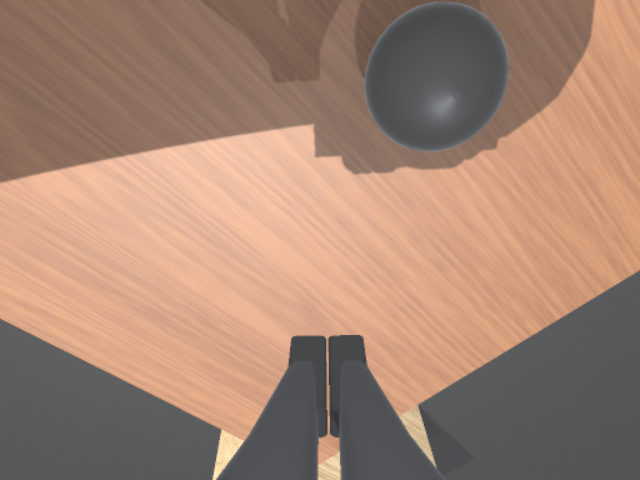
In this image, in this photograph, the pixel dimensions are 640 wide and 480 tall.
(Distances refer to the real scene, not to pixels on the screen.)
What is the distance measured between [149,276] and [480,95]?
0.204 m

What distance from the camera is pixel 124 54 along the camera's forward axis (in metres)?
0.177

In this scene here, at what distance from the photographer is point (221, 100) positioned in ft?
0.622

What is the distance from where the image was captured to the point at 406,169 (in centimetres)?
21.3

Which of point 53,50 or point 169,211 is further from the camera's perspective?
point 169,211

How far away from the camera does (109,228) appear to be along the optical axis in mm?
222

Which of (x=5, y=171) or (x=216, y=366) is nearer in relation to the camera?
(x=5, y=171)

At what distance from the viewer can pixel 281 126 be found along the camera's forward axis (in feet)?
0.648

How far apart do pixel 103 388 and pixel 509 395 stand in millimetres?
1781

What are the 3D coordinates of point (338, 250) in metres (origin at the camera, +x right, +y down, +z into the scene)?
(0.011, 0.006, 0.237)

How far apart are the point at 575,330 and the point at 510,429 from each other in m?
0.662

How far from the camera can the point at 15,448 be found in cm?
181.9

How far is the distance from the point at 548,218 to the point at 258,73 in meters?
0.183

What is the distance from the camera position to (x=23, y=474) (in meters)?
1.928

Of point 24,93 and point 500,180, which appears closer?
point 24,93

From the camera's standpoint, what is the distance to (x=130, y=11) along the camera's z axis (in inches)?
6.66

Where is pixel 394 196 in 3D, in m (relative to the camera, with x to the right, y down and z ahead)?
(0.042, -0.024, 0.221)
